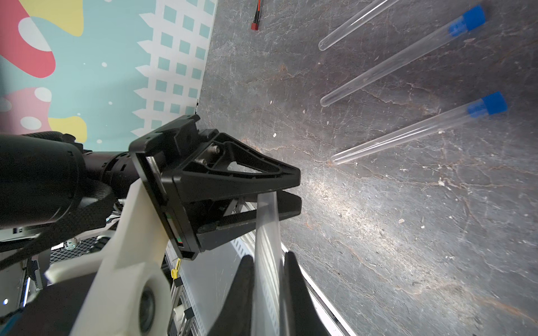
**lateral offset of the bare tube at (337,36) from the gripper fingers in centimetres? No need to be exact. Use signs: + is right.**
10

**Could you work out how far sideways the hand needs to shift to line up with the blue stopper at (473,16) in centimetres? No need to be exact. Use signs: + is right.**
18

**How far above or below the gripper's pointing line does the bare tube at (337,36) sit in the in-hand camera in centimetres? No need to be exact. Use signs: + is down.**
-12

**How far ahead, along the approach direction, is the blue stopper at (473,16) from the gripper fingers in centimetres? No need to be exact.**
14

**How far does the camera sit from the bare tube at (337,36) in centimetres? No need to be exact.**
27

